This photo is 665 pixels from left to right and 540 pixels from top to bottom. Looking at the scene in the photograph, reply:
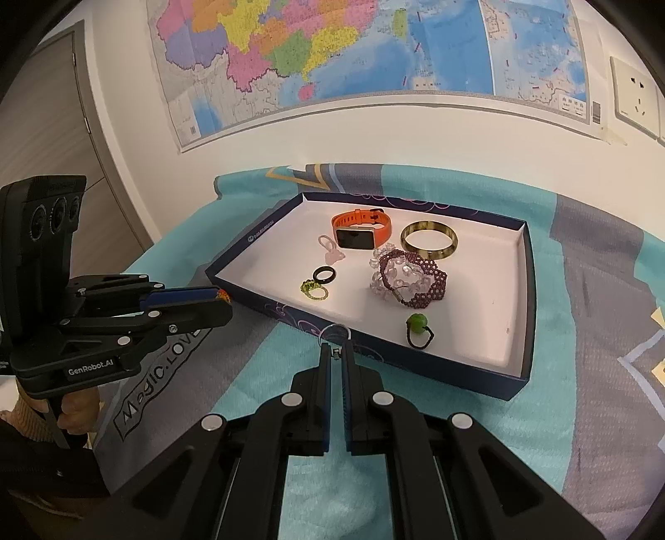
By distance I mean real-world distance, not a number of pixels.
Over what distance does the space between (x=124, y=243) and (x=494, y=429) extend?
5.125ft

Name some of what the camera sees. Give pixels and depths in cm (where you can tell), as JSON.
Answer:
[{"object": "black ring", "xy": [324, 273]}, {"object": "green bead tie", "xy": [417, 327]}, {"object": "purple beaded bracelet", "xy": [415, 279]}, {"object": "dark blue tray", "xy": [524, 299], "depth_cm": 16.6}, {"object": "orange watch", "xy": [360, 231], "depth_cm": 25.5}, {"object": "map", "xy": [332, 54]}]

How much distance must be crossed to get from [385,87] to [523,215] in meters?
0.25

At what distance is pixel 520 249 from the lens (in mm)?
212

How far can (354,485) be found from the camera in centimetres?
11.5

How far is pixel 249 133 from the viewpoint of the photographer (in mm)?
435

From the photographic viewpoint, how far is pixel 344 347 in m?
0.12

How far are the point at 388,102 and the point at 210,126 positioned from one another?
1.426ft

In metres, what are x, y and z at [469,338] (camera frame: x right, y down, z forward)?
(0.101, 0.038, 0.170)

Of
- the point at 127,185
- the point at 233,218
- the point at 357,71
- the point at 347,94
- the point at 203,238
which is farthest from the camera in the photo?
the point at 127,185

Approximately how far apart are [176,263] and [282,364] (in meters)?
0.28

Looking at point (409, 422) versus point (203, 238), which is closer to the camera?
point (409, 422)

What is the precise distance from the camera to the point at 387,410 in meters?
0.07

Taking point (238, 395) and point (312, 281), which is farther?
point (312, 281)

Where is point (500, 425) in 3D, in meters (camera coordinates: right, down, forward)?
(0.105, 0.087, 0.118)

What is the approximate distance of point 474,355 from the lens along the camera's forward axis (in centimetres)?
15.9

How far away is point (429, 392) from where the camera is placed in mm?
149

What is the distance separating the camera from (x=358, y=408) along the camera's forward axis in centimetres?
7.8
